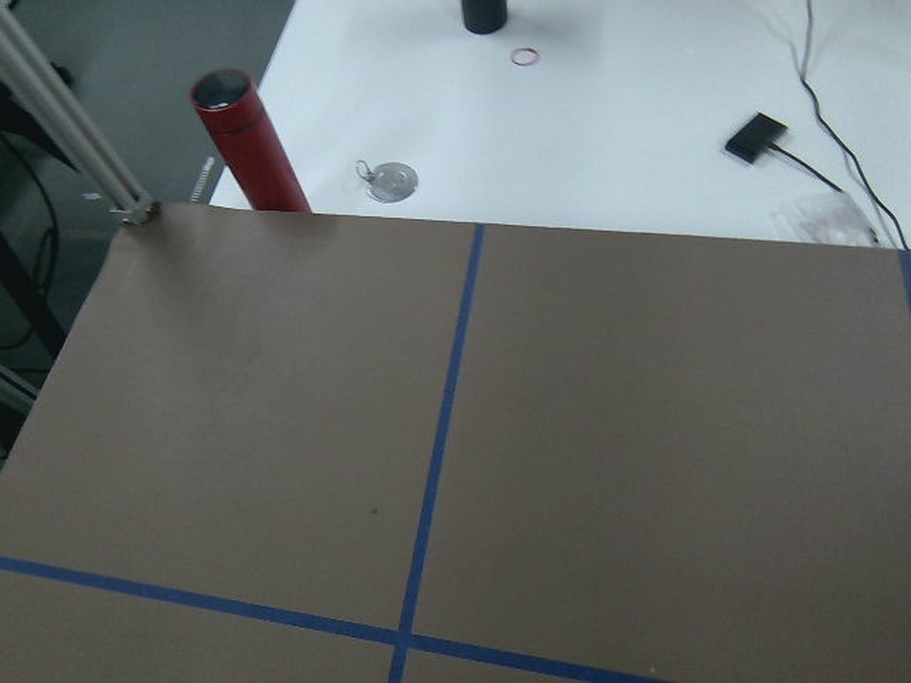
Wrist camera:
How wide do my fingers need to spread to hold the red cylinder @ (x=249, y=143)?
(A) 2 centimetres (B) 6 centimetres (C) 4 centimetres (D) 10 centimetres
(B) 6 centimetres
